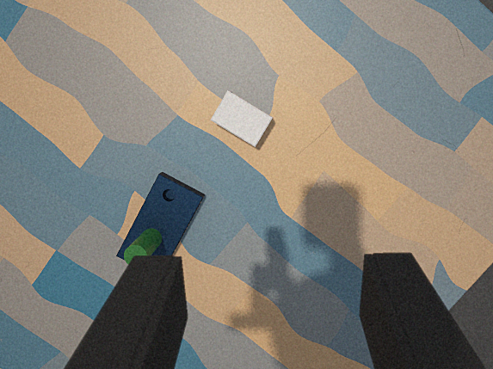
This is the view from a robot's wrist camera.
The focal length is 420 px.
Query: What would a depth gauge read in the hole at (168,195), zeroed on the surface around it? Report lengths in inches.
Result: ~0.3 inches
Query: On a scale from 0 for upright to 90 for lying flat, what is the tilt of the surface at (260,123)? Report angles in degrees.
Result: ~90°
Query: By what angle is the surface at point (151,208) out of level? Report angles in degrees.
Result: ~0°
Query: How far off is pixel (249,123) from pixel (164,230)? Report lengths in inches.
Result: ~4.0 inches
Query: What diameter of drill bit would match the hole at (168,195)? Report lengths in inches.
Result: ~0.4 inches
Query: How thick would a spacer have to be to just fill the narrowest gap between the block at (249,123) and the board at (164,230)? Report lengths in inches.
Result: ~2.0 inches
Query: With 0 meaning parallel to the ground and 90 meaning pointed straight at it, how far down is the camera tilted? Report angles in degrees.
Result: ~79°
